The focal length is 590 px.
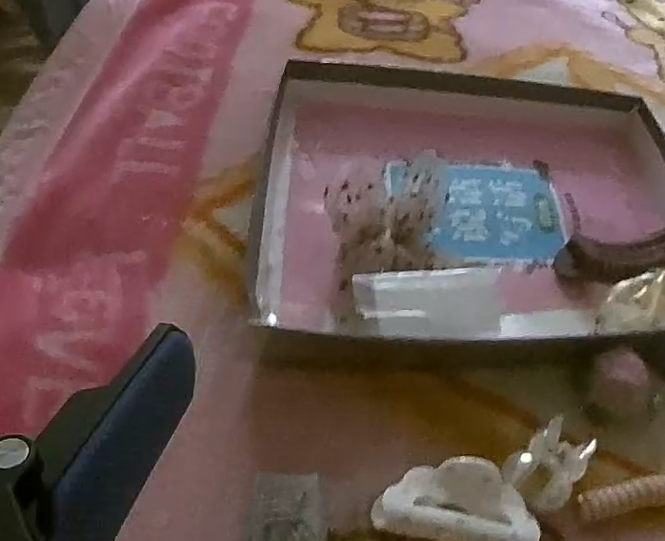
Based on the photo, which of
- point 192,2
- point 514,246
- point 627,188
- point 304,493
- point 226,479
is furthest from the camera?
point 192,2

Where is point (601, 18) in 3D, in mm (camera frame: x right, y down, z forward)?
(308, -287, 581)

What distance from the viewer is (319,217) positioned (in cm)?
38.1

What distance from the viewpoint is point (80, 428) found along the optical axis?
0.281 ft

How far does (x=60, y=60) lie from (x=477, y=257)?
35.4 cm

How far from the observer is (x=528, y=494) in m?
0.263

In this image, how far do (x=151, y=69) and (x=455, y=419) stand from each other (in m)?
0.357

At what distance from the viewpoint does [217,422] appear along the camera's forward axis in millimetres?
296

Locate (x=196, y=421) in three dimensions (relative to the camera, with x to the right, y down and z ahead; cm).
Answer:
(-7.2, 7.9, 29.5)

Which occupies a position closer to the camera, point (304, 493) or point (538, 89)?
point (304, 493)

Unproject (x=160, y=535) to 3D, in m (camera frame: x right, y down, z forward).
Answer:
(-0.086, 0.130, 0.258)

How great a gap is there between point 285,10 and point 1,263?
352mm

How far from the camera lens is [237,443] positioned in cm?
29.0

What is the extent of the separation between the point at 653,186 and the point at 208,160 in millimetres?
343

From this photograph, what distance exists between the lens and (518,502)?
257 millimetres

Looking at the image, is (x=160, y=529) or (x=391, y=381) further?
(x=391, y=381)

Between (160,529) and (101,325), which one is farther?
(101,325)

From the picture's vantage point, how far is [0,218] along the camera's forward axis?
355 mm

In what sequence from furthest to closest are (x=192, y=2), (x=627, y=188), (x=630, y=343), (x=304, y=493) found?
(x=192, y=2) → (x=627, y=188) → (x=630, y=343) → (x=304, y=493)

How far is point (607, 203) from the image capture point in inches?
15.91

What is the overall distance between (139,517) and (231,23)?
42.0cm

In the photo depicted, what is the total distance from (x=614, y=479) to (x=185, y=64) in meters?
0.436

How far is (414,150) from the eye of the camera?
1.392 ft
